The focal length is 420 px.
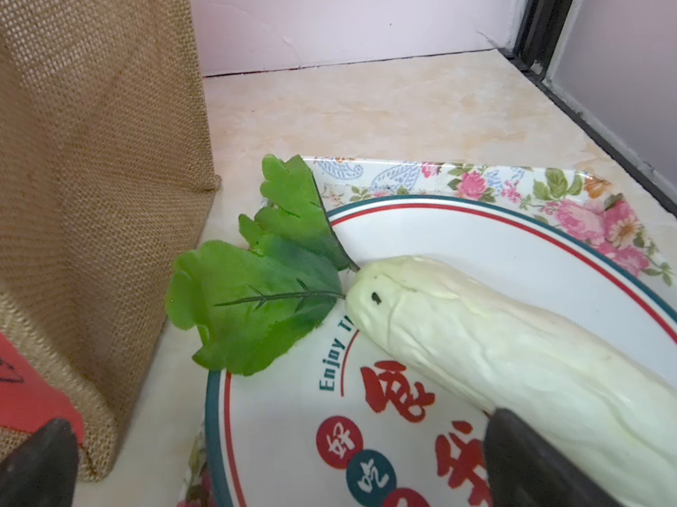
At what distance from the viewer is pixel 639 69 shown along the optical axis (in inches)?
15.12

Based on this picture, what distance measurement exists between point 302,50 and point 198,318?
360 millimetres

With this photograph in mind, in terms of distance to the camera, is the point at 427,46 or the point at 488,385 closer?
the point at 488,385

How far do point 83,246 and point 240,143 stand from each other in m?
0.189

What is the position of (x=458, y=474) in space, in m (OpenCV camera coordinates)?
(0.043, 0.077, 0.177)

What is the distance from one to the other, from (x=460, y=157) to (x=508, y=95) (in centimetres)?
10.5

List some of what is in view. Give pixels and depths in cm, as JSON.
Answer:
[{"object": "plate", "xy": [537, 243], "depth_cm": 24.4}, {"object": "toy radish", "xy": [505, 346], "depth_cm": 17.1}, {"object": "floral tray", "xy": [589, 212], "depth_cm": 28.4}]

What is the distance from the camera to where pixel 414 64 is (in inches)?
16.60

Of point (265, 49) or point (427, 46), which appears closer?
point (265, 49)

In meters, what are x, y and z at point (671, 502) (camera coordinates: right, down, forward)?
(0.109, 0.076, 0.167)

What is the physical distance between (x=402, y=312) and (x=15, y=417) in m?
0.173

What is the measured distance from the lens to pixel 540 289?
22.7cm

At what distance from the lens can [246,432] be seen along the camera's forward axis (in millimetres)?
174

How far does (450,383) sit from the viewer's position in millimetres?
183

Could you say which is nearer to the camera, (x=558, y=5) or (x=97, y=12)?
(x=97, y=12)

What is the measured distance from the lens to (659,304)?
0.217 metres

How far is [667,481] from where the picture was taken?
16.3cm

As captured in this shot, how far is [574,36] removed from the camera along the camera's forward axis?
44.8 centimetres
